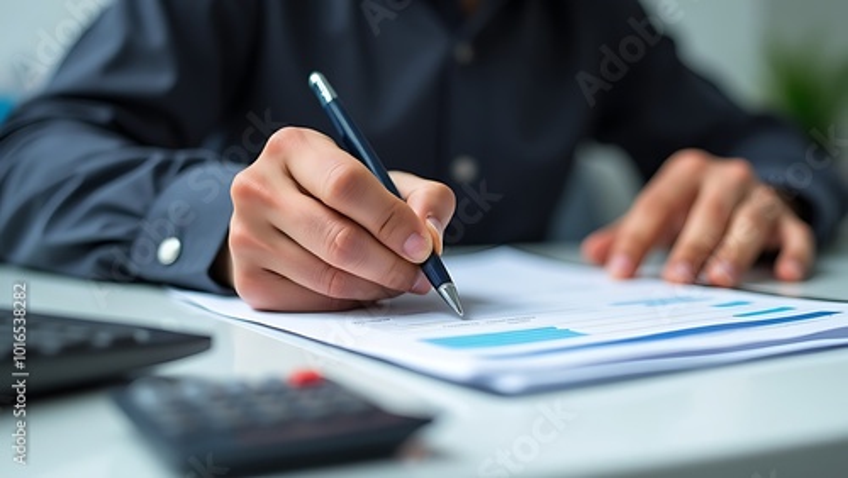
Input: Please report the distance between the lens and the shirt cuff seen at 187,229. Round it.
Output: Roughly 69 cm.
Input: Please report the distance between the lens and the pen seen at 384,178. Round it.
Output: Roughly 61 cm.
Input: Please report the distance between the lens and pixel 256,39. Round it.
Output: Roughly 90 cm.
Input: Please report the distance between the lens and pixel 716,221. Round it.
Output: Roughly 77 cm.
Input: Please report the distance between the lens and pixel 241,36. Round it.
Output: Roughly 88 cm.
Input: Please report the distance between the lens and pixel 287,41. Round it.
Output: Roughly 89 cm.
